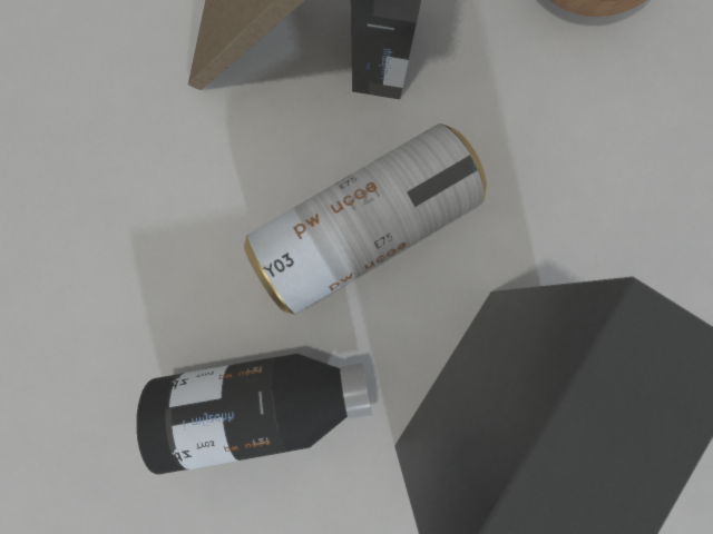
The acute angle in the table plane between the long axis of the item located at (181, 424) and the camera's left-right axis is 10°.
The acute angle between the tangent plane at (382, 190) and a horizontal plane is 10°.
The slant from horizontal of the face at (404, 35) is 90°.
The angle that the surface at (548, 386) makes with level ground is 90°.
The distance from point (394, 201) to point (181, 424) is 157 mm.
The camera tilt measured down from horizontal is 85°.
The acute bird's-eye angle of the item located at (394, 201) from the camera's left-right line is 31°.
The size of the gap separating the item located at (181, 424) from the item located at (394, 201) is 22 mm.
